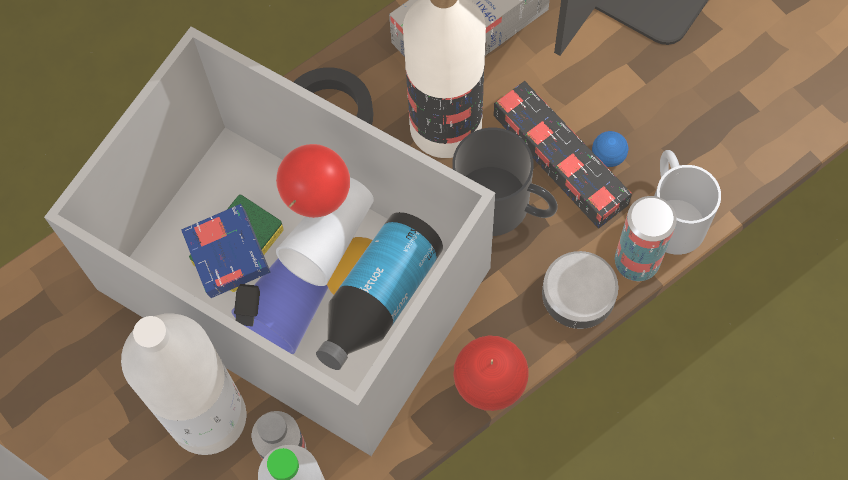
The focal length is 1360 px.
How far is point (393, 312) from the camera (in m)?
1.398
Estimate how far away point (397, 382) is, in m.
1.427
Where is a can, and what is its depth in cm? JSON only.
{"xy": [580, 289], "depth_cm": 153.8}
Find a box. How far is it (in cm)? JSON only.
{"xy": [225, 251], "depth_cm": 149.8}
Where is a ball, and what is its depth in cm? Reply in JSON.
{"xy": [610, 148], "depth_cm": 159.6}
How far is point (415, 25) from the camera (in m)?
1.417
